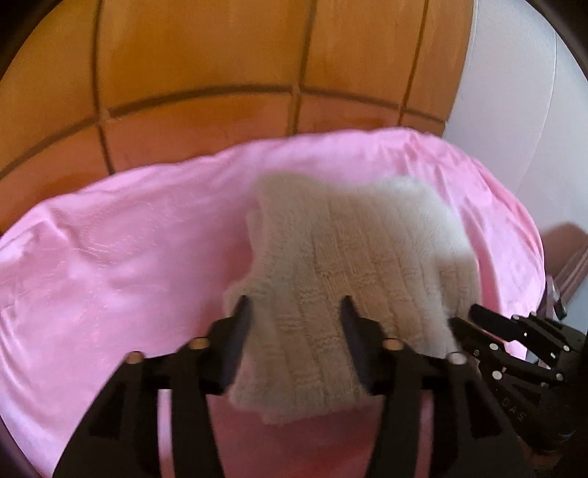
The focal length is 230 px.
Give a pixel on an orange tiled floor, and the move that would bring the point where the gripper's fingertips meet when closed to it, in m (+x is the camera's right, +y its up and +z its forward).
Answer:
(221, 74), offset (-0.116, 0.319, 0.150)

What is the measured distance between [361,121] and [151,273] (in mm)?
561

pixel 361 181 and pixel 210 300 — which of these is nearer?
pixel 210 300

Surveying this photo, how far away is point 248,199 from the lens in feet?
0.91

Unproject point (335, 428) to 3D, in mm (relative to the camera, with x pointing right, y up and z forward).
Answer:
(32, -132, 124)

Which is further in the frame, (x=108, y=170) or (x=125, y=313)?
(x=108, y=170)

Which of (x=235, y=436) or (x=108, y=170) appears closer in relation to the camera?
(x=235, y=436)

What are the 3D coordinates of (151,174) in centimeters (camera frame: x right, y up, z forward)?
(-23.6, 12.3, 31.6)

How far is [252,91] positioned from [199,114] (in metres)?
0.10

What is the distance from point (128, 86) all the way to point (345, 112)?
0.45m

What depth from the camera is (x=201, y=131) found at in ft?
1.11

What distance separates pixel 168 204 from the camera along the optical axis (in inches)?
10.29

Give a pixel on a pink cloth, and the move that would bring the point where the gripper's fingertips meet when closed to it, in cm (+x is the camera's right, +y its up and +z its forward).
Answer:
(121, 265), offset (-17.9, 1.6, 6.0)

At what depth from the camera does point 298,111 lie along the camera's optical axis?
0.41m

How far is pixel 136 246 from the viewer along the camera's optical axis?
0.21m

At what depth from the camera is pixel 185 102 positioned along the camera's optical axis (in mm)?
286

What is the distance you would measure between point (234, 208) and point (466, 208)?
0.43m

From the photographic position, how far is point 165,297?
180 millimetres

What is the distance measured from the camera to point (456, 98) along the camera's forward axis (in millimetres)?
574

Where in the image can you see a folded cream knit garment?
(353, 265)
